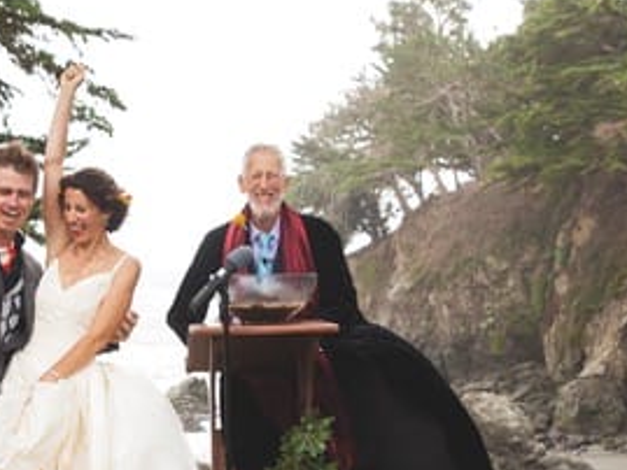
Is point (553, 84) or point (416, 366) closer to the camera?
point (416, 366)

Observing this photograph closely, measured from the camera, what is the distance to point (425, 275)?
39.7 m

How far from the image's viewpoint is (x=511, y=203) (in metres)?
38.4

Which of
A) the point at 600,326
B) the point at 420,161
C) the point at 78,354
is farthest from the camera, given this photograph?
the point at 420,161

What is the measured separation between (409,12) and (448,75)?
5164mm

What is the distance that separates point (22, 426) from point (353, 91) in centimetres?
4555

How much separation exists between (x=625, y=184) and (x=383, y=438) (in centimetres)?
2847

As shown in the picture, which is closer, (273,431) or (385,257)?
(273,431)

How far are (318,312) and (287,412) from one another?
1.32 feet

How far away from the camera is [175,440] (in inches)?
189

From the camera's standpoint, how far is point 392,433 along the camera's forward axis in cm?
508

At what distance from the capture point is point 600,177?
109ft

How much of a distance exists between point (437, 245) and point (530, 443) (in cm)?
2014

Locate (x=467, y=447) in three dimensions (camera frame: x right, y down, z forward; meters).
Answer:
(0.58, 0.81, 5.13)

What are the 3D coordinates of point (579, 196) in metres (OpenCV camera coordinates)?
(6.61, -0.95, 34.39)

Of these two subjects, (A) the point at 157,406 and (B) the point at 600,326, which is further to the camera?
(B) the point at 600,326

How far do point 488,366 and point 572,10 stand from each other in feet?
31.2

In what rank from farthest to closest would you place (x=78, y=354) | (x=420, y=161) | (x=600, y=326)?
1. (x=420, y=161)
2. (x=600, y=326)
3. (x=78, y=354)

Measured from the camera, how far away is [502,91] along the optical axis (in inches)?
1457

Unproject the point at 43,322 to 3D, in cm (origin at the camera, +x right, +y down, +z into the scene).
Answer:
(-100, 32, 487)

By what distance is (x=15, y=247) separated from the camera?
4976 mm

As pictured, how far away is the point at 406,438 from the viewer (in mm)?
5091

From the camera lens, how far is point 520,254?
36.3m
